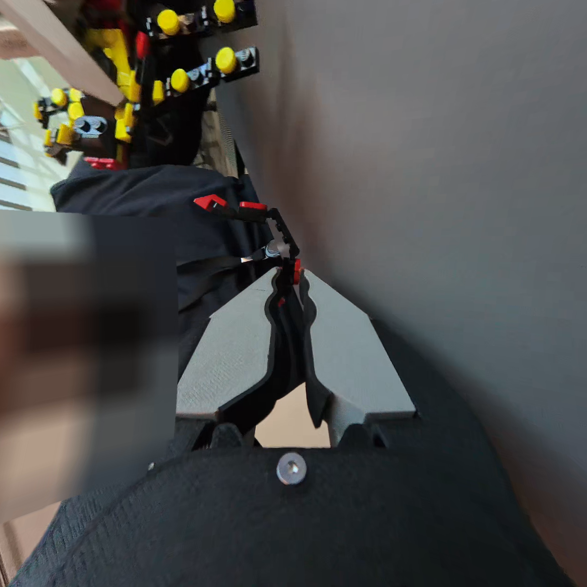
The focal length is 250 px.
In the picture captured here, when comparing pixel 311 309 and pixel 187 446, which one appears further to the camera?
pixel 311 309

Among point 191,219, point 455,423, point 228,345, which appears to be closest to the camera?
point 455,423

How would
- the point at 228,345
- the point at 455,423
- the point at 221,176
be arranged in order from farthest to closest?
the point at 221,176, the point at 228,345, the point at 455,423

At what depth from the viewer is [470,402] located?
3.44 inches

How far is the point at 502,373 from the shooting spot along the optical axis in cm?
7.2

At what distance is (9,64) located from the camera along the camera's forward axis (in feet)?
9.055

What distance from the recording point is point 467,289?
7.3 cm

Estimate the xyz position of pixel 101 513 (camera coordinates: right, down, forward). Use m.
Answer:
(-0.035, 0.040, 0.045)

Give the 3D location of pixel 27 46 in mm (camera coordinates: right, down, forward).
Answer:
(-947, -876, 885)

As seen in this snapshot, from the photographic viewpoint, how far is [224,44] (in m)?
0.184

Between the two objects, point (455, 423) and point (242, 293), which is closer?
point (455, 423)

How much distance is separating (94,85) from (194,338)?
0.370 feet

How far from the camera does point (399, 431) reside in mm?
60

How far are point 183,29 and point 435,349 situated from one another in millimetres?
165

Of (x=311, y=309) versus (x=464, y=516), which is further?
(x=311, y=309)

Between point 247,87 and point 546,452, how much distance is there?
0.781ft

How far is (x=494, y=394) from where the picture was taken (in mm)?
77

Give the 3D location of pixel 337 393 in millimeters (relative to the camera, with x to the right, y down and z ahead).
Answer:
(11, 27, 68)

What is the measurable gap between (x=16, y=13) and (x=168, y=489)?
0.558 feet

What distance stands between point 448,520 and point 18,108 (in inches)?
184.58

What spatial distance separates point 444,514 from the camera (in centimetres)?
4.4

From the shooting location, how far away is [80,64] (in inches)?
3.93

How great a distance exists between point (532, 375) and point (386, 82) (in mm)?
89
